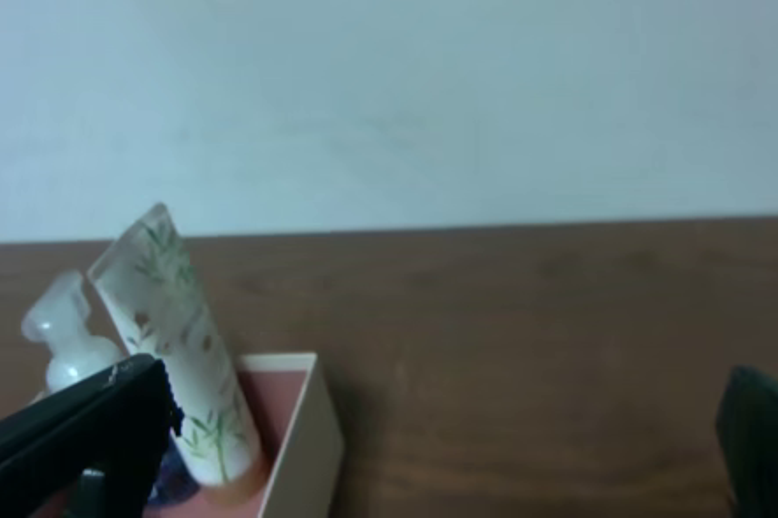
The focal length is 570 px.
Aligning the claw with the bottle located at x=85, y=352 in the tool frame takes 218 mm to the left and 159 mm down.
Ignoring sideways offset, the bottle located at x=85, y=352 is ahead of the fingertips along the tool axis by 204 mm.
